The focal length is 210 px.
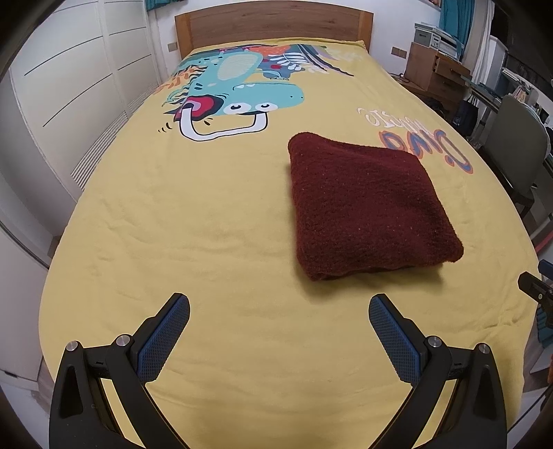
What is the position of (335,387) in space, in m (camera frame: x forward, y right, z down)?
(0.186, 0.062, 0.172)

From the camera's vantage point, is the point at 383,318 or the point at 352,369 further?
the point at 352,369

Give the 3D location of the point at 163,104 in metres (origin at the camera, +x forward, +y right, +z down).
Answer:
(0.605, -0.429, -0.476)

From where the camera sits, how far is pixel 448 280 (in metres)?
0.24

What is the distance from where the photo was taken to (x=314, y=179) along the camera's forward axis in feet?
0.92

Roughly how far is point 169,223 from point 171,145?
23.6cm

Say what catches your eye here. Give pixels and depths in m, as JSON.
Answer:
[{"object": "dark red fleece garment", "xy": [370, 207], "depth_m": 0.259}, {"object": "yellow dinosaur bedspread", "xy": [194, 221], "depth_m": 0.308}]

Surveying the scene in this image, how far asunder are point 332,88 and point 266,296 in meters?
0.71

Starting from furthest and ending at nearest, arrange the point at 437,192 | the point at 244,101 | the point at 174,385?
the point at 244,101 → the point at 437,192 → the point at 174,385

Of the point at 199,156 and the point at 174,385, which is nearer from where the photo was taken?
the point at 174,385

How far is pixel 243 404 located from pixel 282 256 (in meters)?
0.19

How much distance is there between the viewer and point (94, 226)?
0.31m

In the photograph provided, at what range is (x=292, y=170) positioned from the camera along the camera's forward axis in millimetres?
305

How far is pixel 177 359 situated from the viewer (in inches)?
7.92

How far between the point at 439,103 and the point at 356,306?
1.90m

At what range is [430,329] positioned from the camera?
210 mm

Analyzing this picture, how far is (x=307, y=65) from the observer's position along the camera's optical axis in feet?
2.67

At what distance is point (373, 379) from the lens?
186 millimetres
